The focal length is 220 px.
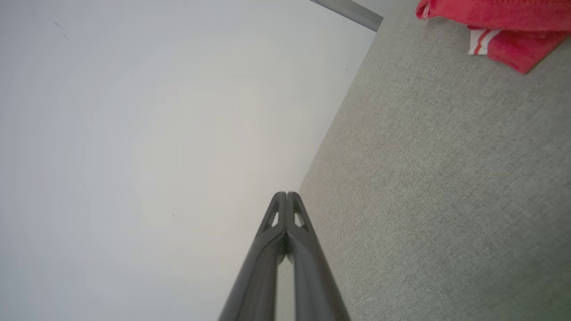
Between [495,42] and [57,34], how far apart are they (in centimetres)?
70.5

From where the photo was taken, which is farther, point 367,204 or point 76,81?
point 76,81

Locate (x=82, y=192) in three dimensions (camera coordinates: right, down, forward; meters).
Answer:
(-0.521, 0.083, 0.553)

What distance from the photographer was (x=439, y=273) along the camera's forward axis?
14.6 centimetres

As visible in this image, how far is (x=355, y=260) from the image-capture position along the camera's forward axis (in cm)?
22.3

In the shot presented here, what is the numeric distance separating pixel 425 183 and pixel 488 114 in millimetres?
64

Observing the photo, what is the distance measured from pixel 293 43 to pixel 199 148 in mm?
341

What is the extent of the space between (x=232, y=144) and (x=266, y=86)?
0.166 m

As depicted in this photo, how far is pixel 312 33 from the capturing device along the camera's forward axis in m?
0.515

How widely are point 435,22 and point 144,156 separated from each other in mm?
603

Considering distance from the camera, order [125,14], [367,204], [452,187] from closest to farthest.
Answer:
[452,187]
[367,204]
[125,14]

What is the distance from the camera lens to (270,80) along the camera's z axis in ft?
1.721

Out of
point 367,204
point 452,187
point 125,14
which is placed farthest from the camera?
point 125,14

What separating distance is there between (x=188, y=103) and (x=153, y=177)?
0.209 metres

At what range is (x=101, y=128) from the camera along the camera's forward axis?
510 mm

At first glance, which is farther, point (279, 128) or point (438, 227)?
point (279, 128)

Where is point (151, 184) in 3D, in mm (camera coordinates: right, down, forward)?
(-338, 60, 555)

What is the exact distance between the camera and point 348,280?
0.739ft

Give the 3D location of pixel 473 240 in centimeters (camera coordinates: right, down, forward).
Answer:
(11.7, 5.0, 13.2)

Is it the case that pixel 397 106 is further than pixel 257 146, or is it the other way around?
pixel 257 146

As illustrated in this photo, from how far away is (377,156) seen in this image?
9.33 inches

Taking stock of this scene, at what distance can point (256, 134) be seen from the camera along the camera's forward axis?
0.560m

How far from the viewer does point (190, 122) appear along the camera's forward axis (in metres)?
0.524
